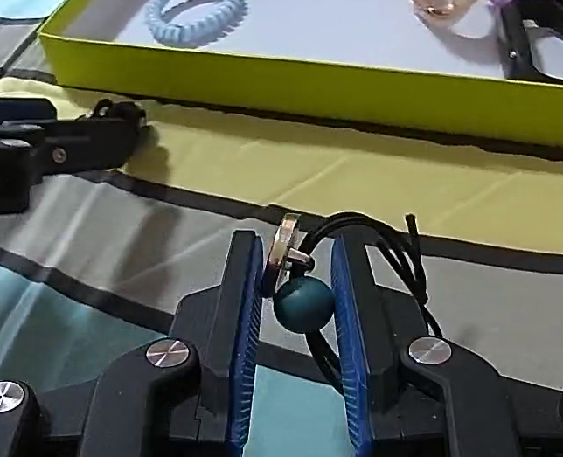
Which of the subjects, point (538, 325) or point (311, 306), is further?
point (538, 325)

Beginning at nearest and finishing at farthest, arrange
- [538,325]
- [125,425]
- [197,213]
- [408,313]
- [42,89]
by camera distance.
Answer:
[125,425] → [408,313] → [538,325] → [197,213] → [42,89]

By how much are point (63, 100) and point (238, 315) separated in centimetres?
21.3

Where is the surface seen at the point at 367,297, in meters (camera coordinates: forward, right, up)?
(0.096, 0.015, -0.013)

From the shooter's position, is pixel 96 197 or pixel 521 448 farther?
pixel 96 197

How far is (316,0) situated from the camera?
0.271 metres

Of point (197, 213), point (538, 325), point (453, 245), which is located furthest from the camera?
point (197, 213)

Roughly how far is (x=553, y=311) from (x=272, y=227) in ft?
0.338

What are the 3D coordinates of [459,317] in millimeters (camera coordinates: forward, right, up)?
(166, 56, -30)

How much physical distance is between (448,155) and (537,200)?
0.040 m

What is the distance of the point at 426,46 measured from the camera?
23.8cm

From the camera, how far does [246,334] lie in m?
0.088

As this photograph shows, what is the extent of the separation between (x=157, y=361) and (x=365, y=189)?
5.28 inches

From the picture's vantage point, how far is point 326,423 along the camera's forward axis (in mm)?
154

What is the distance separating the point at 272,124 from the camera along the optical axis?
0.740 ft

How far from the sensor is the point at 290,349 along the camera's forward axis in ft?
0.557

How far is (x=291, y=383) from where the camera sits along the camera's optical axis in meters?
0.163

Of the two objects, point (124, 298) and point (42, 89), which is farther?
point (42, 89)

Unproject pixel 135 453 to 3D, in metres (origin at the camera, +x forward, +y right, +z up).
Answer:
(0.063, -0.018, -0.030)

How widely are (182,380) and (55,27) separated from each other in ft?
0.769

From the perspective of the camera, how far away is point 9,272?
200 millimetres

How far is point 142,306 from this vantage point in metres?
0.186

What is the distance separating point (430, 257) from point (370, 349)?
10.3cm
